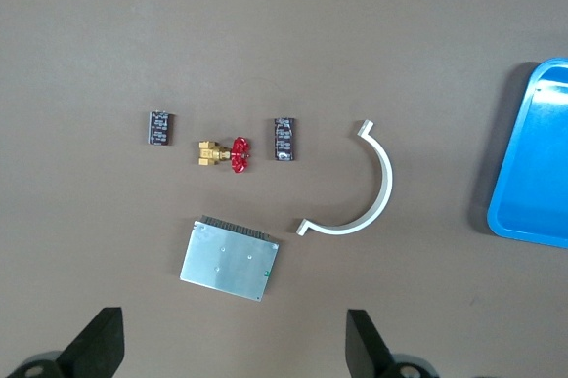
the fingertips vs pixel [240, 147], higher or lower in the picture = lower
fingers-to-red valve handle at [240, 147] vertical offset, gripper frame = up by 84 mm
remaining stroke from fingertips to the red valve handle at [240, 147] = 381 mm
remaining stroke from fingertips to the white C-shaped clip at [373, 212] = 408 mm
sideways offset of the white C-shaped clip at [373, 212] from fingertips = right by 184 mm
